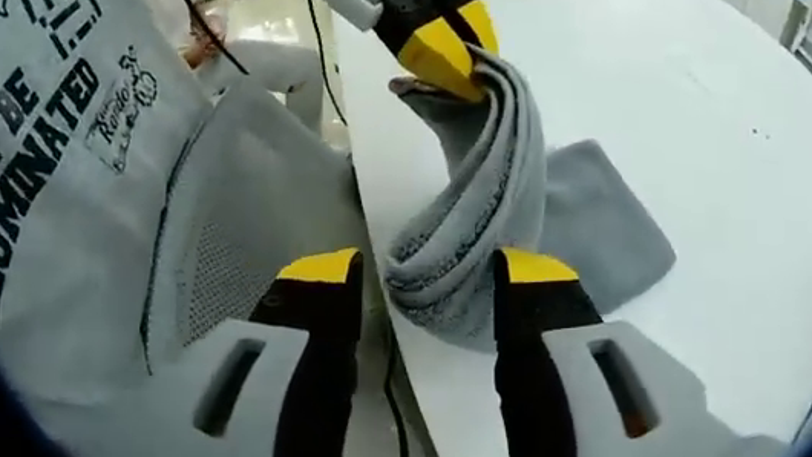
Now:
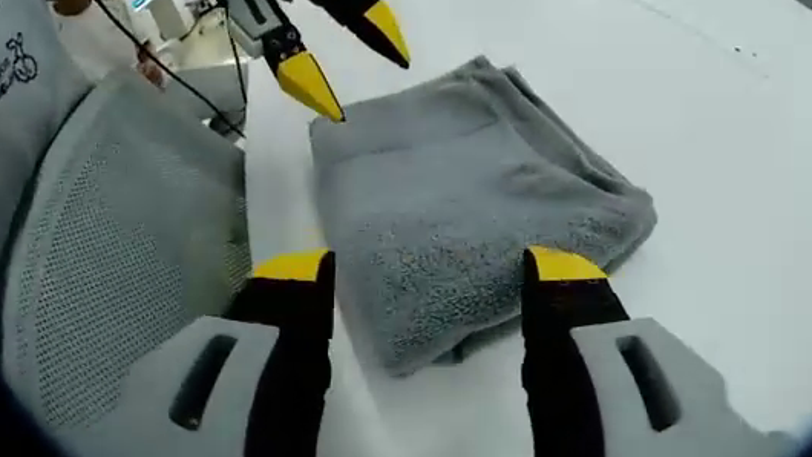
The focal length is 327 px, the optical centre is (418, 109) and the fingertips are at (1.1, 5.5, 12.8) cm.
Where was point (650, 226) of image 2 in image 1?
[669, 264]
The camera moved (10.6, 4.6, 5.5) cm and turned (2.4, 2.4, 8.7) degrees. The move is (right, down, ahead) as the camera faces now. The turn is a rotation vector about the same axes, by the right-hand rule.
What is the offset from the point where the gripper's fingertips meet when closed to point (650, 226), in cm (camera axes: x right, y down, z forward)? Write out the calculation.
Match in image 1: (669, 264)
Lens distortion: too large to triangulate
Estimated depth ≈ 14.5 cm
Right of the camera ≈ 13.4 cm
Down from the camera ≈ 6.8 cm
Offset = (right, down, depth) - fingertips = (13.4, 6.8, 14.5) - (1.1, 5.5, 12.8) = (12.3, 1.3, 1.7) cm
If I closed now, would that point be between the fingertips? no
